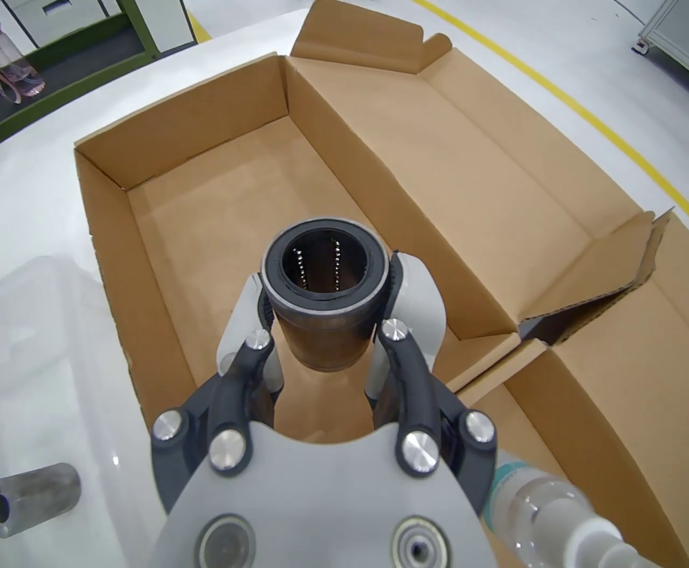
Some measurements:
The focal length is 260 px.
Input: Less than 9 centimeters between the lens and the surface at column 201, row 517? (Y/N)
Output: Y
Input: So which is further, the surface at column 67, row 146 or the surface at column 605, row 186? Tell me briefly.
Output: Farther: the surface at column 67, row 146
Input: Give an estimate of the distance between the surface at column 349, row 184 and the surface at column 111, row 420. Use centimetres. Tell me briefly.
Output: About 29.1 centimeters, straight-line.
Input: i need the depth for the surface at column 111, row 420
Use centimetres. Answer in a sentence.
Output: I'd estimate 19.8 centimeters.
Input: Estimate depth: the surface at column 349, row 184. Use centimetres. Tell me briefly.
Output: Somewhere near 25.2 centimeters.
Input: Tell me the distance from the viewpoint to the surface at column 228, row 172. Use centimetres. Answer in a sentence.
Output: The camera is 27.7 centimeters from the surface at column 228, row 172.
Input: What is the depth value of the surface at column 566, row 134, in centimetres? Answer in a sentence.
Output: The depth is 113.3 centimeters.
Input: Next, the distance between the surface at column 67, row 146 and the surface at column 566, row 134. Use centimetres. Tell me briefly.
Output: Close to 174.4 centimeters.
